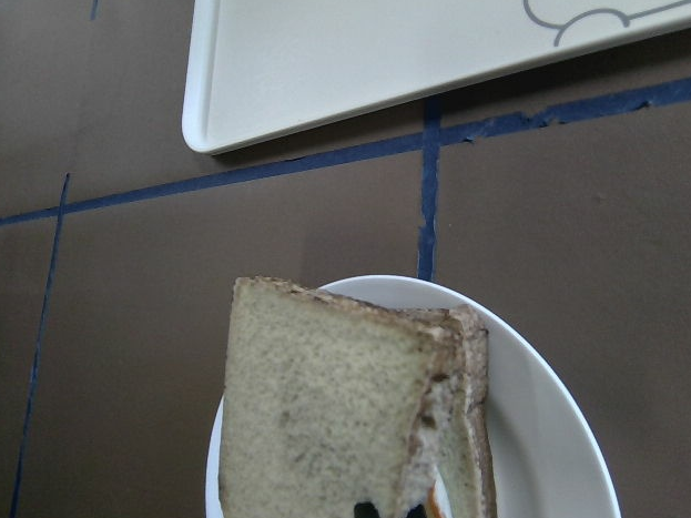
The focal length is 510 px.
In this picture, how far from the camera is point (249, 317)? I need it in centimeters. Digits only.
18.7

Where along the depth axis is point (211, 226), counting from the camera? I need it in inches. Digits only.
14.4

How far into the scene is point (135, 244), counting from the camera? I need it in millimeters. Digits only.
418

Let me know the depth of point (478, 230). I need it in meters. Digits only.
0.247

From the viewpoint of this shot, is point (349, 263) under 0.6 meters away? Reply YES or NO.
YES

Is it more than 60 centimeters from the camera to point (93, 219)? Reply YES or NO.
NO

